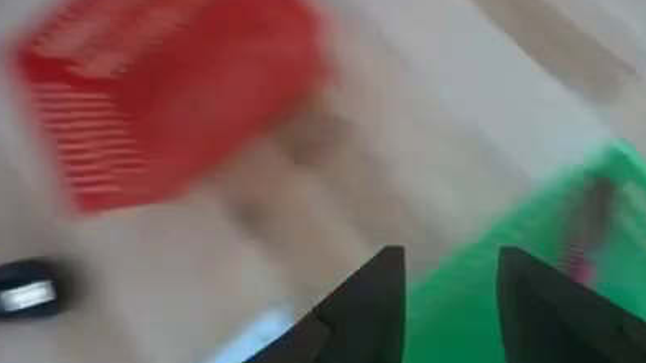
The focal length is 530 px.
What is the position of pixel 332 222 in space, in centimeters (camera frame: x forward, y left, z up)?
(28.5, -0.6, -2.2)

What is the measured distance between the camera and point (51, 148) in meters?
0.289

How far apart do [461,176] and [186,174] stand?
0.149m

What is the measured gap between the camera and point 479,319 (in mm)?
249

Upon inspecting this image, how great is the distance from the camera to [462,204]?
262 millimetres

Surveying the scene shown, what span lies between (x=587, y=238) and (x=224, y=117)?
0.185 meters

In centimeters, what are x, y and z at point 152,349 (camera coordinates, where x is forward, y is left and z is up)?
(31.0, 9.2, -9.2)

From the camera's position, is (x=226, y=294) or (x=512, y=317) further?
(x=226, y=294)

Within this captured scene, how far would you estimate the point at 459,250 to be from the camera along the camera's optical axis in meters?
0.259

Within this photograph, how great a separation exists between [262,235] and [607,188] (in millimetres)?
178

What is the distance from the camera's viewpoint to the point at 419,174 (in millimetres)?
273

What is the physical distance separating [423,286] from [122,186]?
15.3cm

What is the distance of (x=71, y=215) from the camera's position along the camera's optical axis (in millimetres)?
344

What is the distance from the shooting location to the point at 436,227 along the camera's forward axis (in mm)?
265

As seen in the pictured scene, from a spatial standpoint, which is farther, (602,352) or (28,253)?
(28,253)

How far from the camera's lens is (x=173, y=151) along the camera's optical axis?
275 millimetres

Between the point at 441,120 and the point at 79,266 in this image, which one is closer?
the point at 441,120

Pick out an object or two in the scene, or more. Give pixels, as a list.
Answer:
- dark red cord (582, 240)
